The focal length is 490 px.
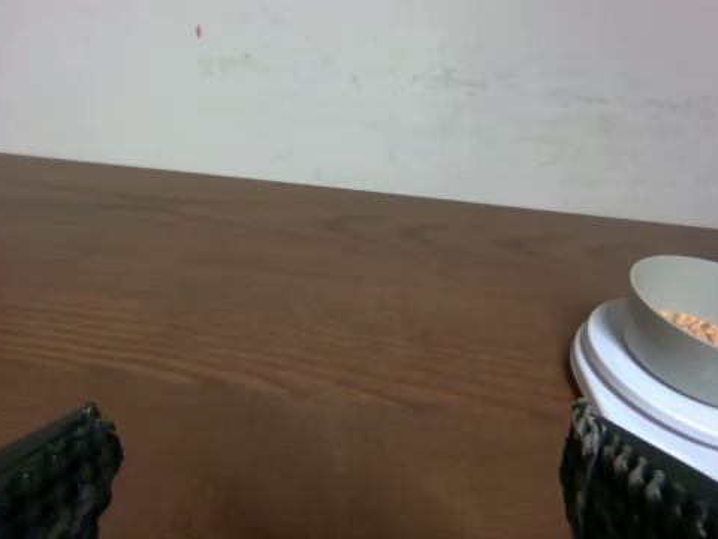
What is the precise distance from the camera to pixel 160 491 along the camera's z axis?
0.249 m

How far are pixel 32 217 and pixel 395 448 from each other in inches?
16.77

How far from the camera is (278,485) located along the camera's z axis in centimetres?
26.0

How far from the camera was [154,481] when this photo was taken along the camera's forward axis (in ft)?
0.831

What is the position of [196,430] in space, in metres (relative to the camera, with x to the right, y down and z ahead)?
(-0.096, 0.095, 0.284)

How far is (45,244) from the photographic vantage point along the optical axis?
1.426 ft

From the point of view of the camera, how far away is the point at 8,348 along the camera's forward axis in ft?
1.054

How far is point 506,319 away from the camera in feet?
1.356

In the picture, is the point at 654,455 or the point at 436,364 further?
the point at 436,364

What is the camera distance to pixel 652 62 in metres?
0.530

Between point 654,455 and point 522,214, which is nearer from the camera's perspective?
point 654,455

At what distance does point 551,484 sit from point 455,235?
0.988 ft

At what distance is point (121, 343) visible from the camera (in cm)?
33.8

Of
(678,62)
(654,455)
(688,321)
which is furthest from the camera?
(678,62)

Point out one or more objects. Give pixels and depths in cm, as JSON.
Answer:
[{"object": "white wall", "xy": [356, 83], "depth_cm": 55.0}]

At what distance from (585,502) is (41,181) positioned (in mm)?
627

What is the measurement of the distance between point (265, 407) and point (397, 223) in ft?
0.969

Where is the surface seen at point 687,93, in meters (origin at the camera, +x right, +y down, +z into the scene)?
(0.364, -0.195, 0.546)
